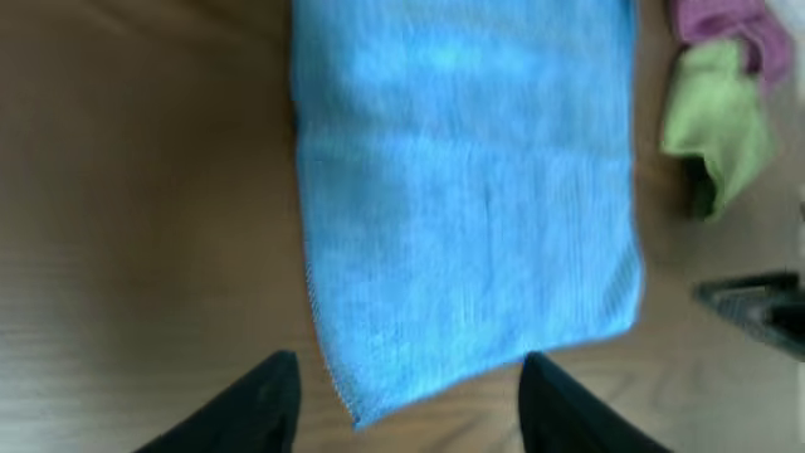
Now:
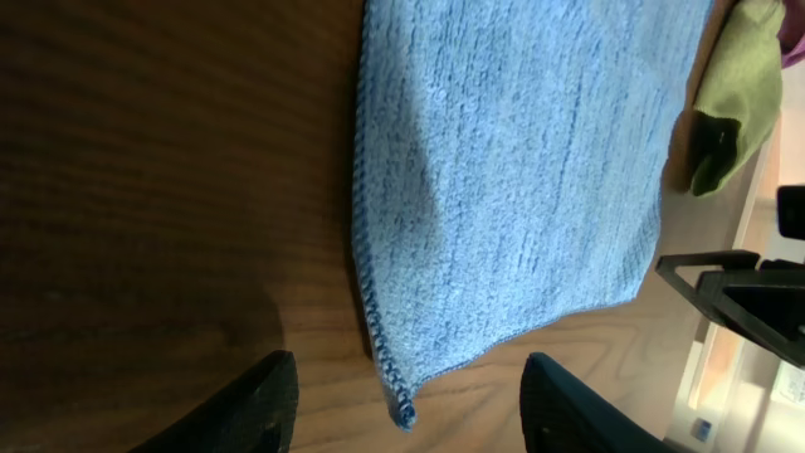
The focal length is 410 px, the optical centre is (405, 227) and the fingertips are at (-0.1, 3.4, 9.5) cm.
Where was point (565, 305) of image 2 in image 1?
[533, 343]
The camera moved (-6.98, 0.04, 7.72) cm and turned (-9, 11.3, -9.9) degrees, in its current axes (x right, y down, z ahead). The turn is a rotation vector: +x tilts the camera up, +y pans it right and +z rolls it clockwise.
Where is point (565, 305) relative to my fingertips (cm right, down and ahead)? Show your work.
Match in image 1: (533, 343)
Lens distortion: small
Corrected for the turn = (533, 343) rotated by (9, -11.3, 9.9) degrees = (431, 285)
Disparity in x = 431 - 565 = -134 px
Pixels from centre = 431 - 405 = 26 px
Depth = (focal length × move right - pixels from centre × move ahead) / disparity = (410 × (-6.98) - 26 × 7.72) / (-134) = (-2861.8 - 200.72) / (-134) = -3062.52 / (-134) = 22.9 cm
Right of the camera = (x - centre x) × depth / focal length = (565 - 405) × 22.9 / 410 = 8.9 cm
Down from the camera = (y - centre y) × depth / focal length = (305 - 227) × 22.9 / 410 = 4.4 cm
From the fingertips = (right, down, depth) - fingertips = (8.9, 4.4, 22.9) - (-0.1, 3.4, 9.5) = (9.0, 1.0, 13.4) cm
Between the fingers? no
